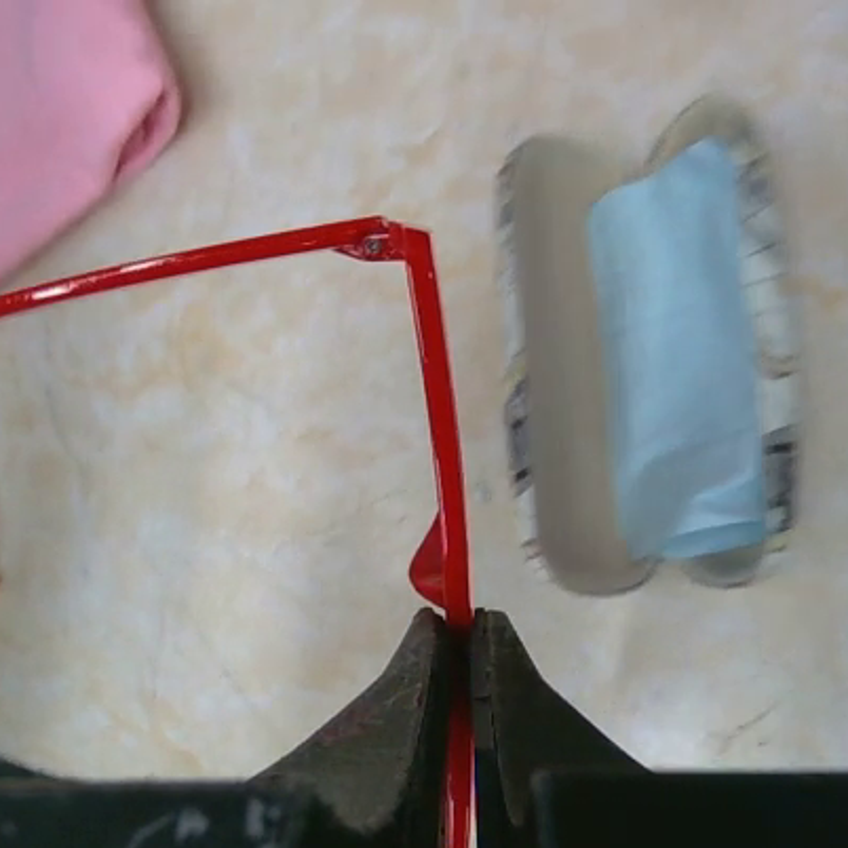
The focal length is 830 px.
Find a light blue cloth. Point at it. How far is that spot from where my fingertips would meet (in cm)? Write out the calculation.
Where the fingertips would meet: at (470, 625), depth ≈ 14.9 cm
Light blue cloth: at (682, 357), depth ≈ 28.6 cm
Forward = object depth − fingertip depth = 28.6 − 14.9 = 13.7 cm
Right of the fingertips ≈ 7.0 cm
Down from the fingertips ≈ -7.4 cm
Distance = √(forward² + right² + down²) = √(13.7² + 7.0² + (-7.4)²) = 17.1 cm
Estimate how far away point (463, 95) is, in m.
0.340
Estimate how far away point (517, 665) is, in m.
0.113
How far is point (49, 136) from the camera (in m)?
0.389
